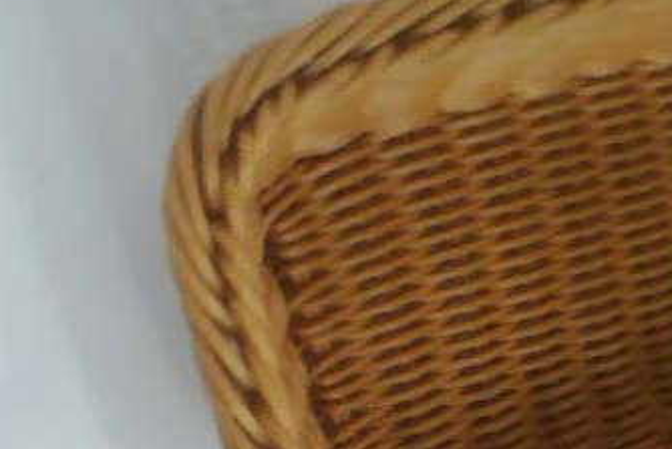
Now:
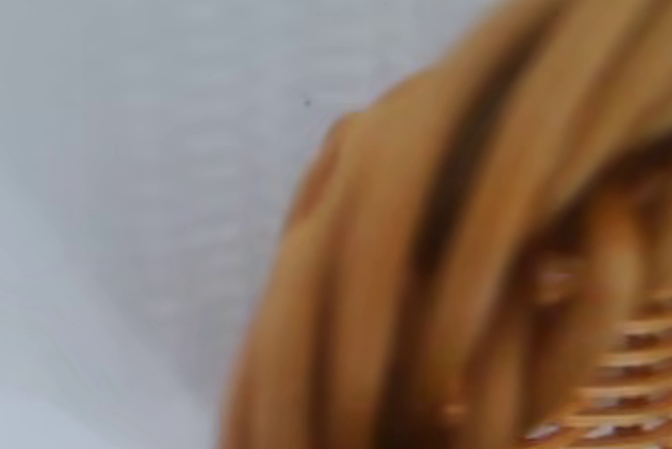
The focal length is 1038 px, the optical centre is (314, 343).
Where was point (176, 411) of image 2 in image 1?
hidden
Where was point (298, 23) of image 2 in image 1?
out of view
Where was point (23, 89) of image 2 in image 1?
out of view
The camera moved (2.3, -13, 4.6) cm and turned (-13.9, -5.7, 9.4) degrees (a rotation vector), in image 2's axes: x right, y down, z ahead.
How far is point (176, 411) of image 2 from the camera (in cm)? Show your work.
Match in image 1: hidden, so can't triangulate
Depth ≈ 20.8 cm
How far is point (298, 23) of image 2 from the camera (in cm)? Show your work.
Match in image 1: out of view, so can't triangulate
Depth ≈ 19.0 cm
